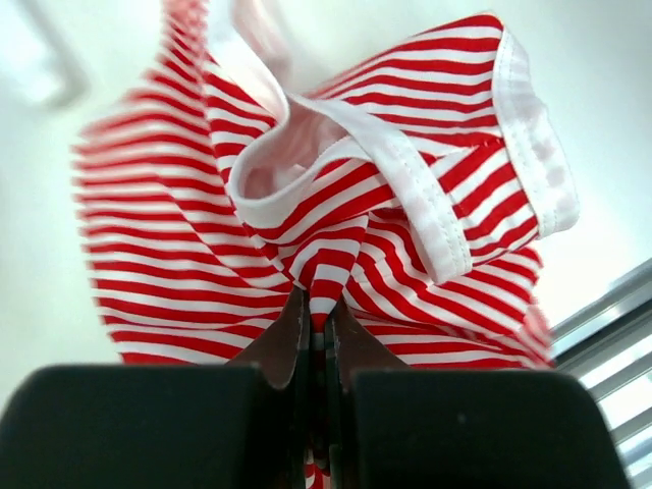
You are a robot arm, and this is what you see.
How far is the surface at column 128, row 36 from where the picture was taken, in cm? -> Around 24.9 centimeters
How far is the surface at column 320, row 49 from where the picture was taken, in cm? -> Around 24.8 centimeters
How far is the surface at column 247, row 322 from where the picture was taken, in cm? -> Around 16.4 centimeters
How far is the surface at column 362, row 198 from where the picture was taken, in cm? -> Around 12.2 centimeters
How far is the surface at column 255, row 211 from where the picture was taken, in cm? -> Around 13.4 centimeters
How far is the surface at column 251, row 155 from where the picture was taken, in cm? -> Around 14.3 centimeters
